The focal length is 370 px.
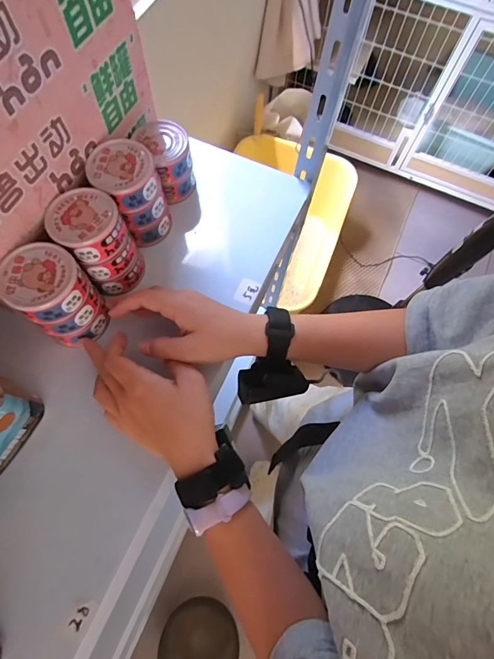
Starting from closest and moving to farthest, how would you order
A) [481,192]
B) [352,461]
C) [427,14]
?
1. [352,461]
2. [427,14]
3. [481,192]

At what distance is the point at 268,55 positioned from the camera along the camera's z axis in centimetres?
127.8

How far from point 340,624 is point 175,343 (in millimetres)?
233

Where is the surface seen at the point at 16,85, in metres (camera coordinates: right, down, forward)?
(-0.168, -0.178, 0.268)

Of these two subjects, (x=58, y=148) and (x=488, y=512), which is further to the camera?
(x=58, y=148)

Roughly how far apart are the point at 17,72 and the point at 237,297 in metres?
0.261

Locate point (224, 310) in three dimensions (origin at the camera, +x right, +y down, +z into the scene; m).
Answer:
(-0.022, -0.019, 0.359)

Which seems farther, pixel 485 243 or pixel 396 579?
pixel 485 243

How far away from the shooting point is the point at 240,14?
1.143 meters

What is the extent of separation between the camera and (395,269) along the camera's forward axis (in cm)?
145.0

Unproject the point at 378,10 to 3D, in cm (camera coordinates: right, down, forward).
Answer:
(41.7, -101.1, 116.6)

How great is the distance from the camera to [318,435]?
0.407 meters

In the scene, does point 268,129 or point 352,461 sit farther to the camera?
point 268,129

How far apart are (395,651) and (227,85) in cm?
146.2

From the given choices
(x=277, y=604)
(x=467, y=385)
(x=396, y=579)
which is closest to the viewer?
(x=396, y=579)

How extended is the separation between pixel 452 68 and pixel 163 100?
956 mm

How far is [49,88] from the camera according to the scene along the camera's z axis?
0.293 m

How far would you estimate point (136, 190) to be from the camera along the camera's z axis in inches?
13.90

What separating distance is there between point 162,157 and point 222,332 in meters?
0.213

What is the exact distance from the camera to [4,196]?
296mm

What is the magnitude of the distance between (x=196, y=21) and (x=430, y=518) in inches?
55.42

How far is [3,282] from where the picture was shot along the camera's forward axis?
309 millimetres

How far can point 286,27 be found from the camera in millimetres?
1206
